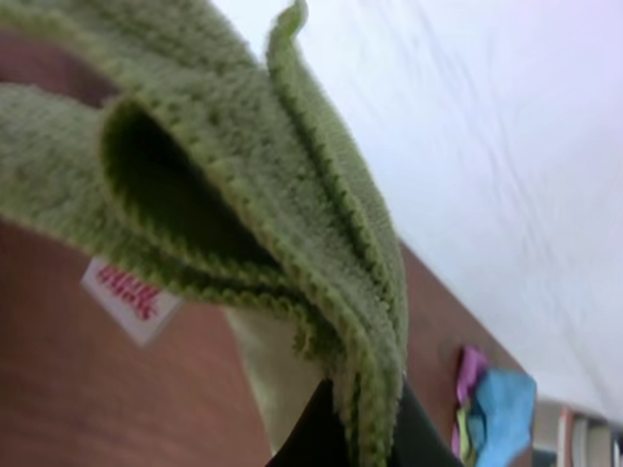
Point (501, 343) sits 87.9 cm from the camera.
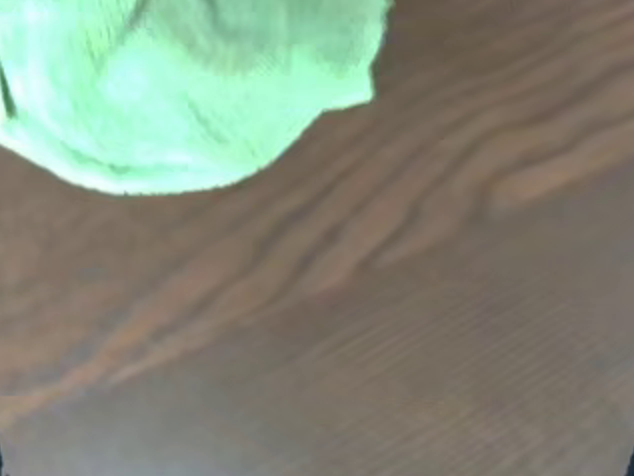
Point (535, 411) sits 33.6 cm from the camera.
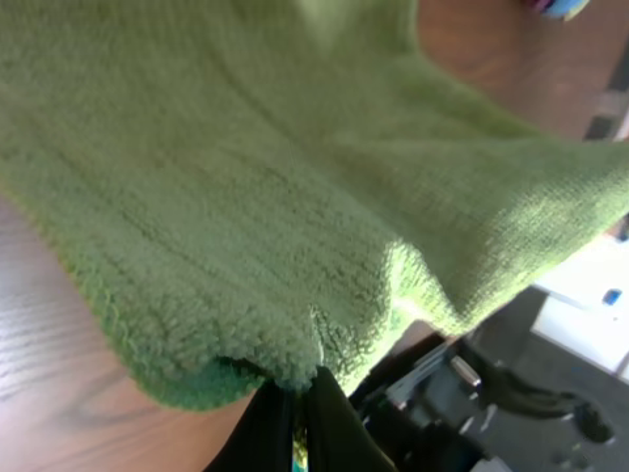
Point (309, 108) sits 24.5 cm from the camera.
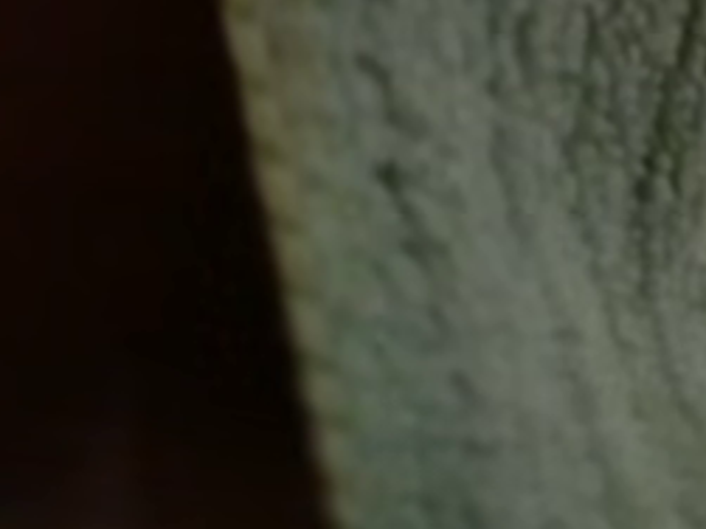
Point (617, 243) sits 7.0 cm from the camera.
